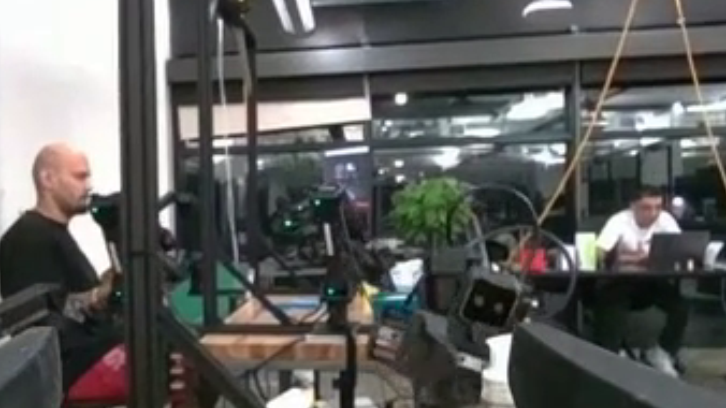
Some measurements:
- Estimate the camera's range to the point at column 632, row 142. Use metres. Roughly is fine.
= 4.91
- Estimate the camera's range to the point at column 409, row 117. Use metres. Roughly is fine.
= 4.93
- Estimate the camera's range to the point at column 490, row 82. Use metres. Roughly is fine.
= 4.93
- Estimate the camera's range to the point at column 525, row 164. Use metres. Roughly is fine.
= 4.91
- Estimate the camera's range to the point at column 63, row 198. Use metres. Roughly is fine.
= 2.05
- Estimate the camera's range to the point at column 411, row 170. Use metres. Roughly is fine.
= 4.90
